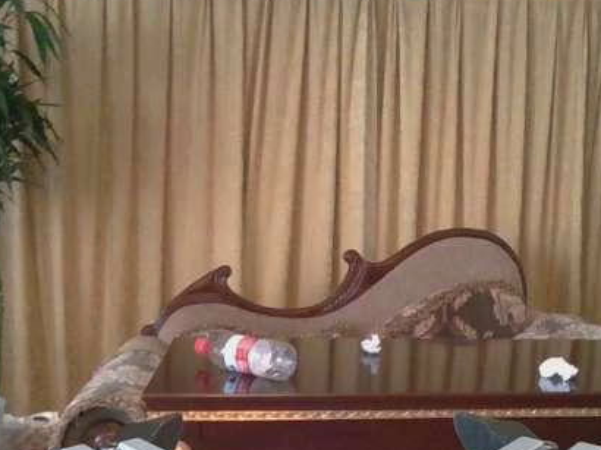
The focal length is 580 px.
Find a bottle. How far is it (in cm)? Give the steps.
Pixel: (270, 359)
Edge pixels: (241, 373), (249, 335)
Size in pixels = √((249 - 241)² + (373 - 335)²) = 39 px
Physical size ≈ 6.6 cm
Distance from the camera = focal length × physical size / size in pixels = 580 × 6.6 / 39 = 98.2 cm
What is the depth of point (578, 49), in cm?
313.1
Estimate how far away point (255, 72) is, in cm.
294.7
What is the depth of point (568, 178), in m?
3.18
